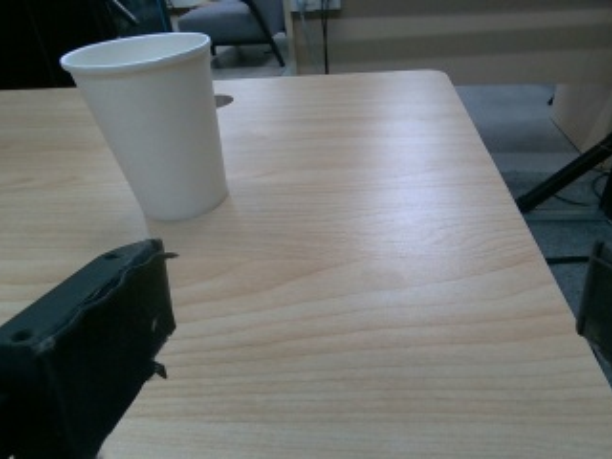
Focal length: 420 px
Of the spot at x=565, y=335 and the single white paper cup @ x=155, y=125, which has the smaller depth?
the spot at x=565, y=335
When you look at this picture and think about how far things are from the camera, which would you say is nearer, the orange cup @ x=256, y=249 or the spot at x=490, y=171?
I can't tell, because I don't see any orange cup.
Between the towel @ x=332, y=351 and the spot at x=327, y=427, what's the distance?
The camera can't see the towel from here.
